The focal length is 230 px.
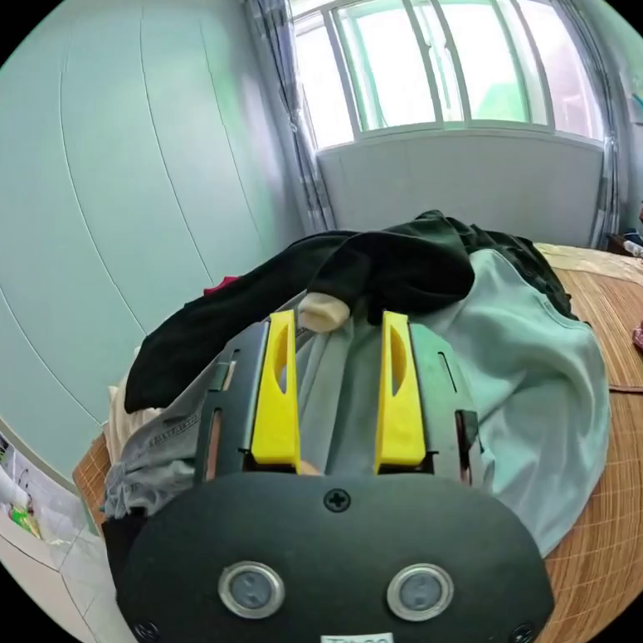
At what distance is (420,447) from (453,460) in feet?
0.038

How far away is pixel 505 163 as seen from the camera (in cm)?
115.3

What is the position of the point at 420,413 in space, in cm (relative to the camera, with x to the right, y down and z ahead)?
(3.3, 3.1, 7.0)

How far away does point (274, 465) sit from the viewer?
63 millimetres

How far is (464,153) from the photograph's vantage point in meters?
1.273

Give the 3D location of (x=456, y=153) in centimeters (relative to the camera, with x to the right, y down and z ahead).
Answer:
(100.0, -127.0, 130.4)

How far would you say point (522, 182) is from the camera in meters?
1.163

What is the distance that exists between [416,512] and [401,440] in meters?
0.024

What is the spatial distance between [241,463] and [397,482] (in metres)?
0.044

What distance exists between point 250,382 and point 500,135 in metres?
2.159

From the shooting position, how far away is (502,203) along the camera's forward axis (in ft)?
4.361

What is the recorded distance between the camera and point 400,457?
0.060 m

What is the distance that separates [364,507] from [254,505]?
2.6 cm

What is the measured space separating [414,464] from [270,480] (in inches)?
1.64

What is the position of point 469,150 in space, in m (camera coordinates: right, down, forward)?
(1.085, -1.286, 1.244)

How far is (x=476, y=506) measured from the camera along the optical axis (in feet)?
0.129

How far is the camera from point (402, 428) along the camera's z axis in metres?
0.067

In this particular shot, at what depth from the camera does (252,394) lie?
79 millimetres
